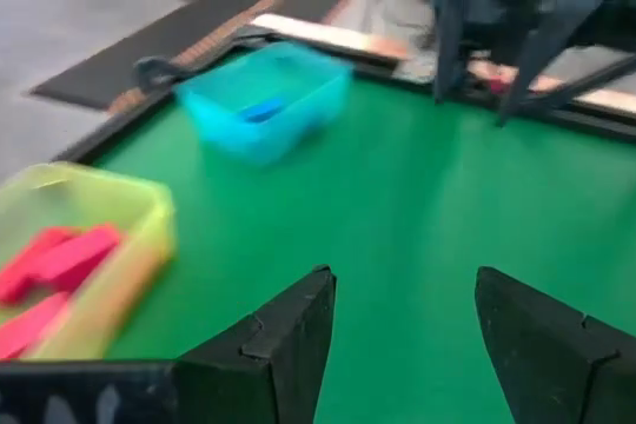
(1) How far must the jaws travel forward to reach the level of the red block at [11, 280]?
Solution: about 6.6 in
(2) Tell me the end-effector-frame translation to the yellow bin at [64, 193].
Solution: 11.4 in to the left, 1.7 in down and 9.0 in forward
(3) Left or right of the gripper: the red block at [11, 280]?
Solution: left
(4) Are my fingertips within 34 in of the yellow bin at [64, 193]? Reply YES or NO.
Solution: YES
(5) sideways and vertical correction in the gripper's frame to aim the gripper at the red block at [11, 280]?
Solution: 11.7 in to the left and 3.8 in down
